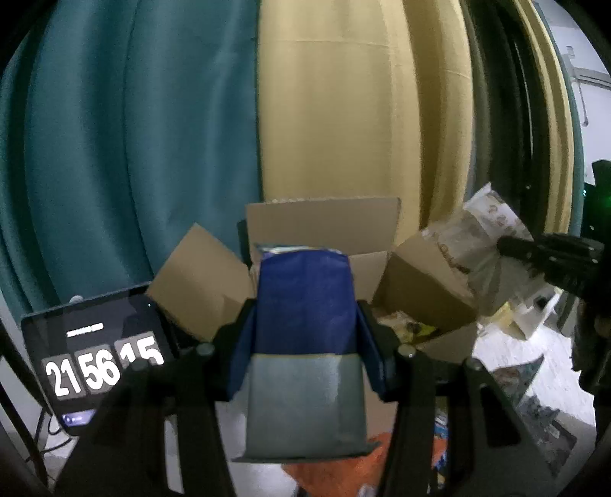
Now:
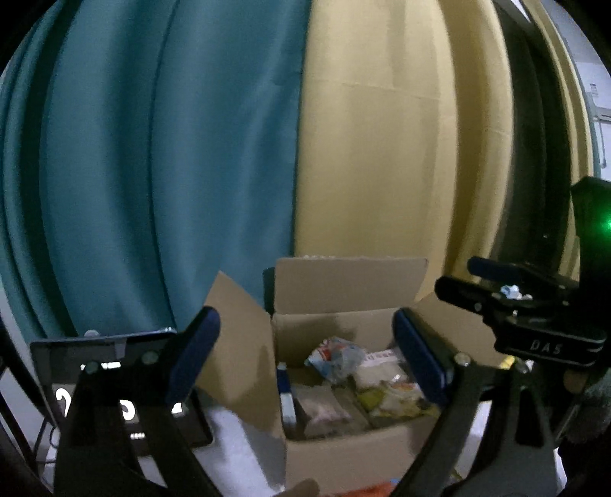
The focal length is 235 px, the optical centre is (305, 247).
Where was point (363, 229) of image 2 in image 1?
[328, 171]
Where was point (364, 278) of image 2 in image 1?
[336, 220]
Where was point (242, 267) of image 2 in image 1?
[216, 220]
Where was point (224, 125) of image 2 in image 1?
[188, 89]
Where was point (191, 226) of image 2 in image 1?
[162, 177]
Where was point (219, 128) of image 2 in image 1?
[183, 92]
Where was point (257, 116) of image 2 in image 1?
[218, 80]
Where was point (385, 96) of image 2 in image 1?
[335, 48]
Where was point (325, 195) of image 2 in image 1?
[286, 142]
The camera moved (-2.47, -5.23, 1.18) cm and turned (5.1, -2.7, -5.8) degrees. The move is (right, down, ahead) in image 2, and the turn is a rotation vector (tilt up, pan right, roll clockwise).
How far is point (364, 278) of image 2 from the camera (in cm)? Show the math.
Match in image 1: (336, 220)
Lens distortion: small
Without the rotation = (336, 220) rotated by (-5.1, 2.7, 5.8) degrees = (349, 245)
Parallax in y = 245 - 278 = -33 px
Pixels from centre = 245 - 247 = -2 px
Depth = (focal length * move down - pixels from centre * move ahead) / parallax = (235 * (-5.23) - (-2) * 1.18) / (-33) = (-1229.05 - (-2.36)) / (-33) = -1226.69 / (-33) = 37.2 cm
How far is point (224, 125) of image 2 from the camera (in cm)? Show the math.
Match in image 1: (188, 89)
Lens distortion: too large to triangulate
Depth ≈ 23.5 cm
